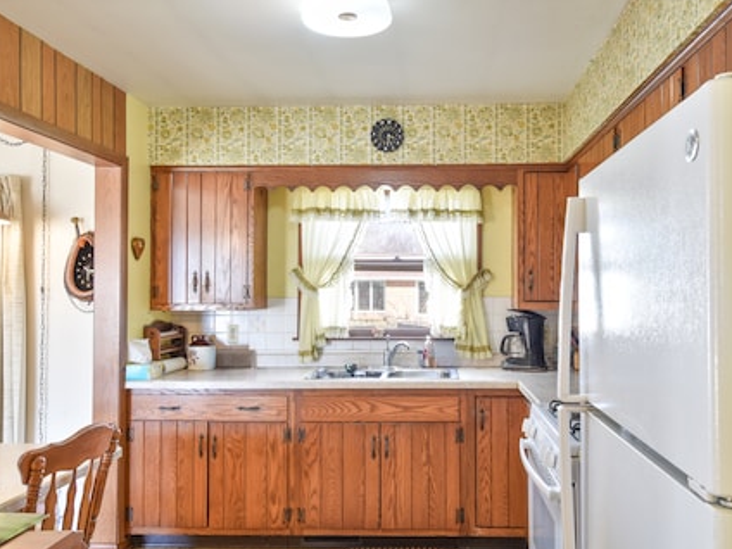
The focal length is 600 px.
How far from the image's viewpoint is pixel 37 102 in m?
2.76

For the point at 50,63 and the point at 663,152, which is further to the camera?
the point at 50,63

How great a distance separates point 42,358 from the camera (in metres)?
4.04

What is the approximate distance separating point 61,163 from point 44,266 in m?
0.68

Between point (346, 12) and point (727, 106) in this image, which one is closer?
point (727, 106)

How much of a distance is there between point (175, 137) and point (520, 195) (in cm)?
212

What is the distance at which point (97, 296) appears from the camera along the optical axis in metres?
3.41

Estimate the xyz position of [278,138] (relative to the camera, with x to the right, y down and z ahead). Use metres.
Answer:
(-0.52, -0.82, 3.69)

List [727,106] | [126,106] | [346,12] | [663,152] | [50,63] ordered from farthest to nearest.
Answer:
1. [126,106]
2. [50,63]
3. [346,12]
4. [663,152]
5. [727,106]

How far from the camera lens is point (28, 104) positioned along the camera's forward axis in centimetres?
270

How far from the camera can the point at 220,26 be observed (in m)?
2.58

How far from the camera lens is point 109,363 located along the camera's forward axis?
3391mm

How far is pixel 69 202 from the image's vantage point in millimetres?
4059

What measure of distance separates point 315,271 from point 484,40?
1857 millimetres

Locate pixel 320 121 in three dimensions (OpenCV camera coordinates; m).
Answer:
(-0.27, -0.92, 3.66)

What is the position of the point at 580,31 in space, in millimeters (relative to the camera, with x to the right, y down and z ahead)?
(927, -1042, 2531)

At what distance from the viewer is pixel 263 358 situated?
397 cm

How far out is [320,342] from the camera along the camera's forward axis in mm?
3948

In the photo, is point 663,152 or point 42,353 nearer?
point 663,152

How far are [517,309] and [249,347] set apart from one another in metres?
1.74

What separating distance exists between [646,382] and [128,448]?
3121mm

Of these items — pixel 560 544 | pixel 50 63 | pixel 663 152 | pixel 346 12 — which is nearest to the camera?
pixel 663 152

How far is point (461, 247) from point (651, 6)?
2.00 m
